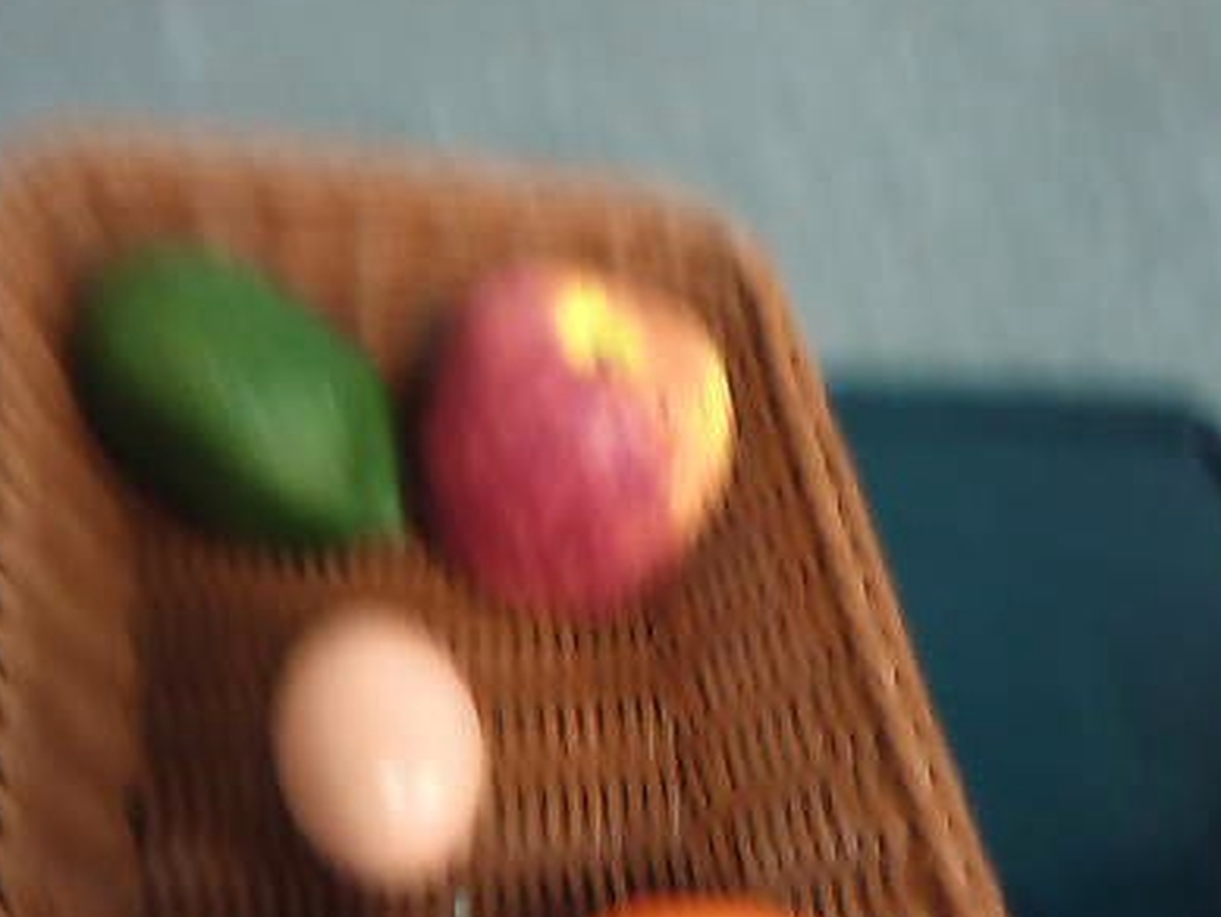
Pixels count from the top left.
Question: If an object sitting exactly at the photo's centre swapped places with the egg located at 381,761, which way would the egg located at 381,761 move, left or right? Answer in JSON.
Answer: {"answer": "right"}

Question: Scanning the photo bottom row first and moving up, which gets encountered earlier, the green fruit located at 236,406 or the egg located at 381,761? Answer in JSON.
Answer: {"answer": "the egg"}

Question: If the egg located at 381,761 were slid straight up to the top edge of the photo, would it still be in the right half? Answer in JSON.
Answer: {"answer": "no"}

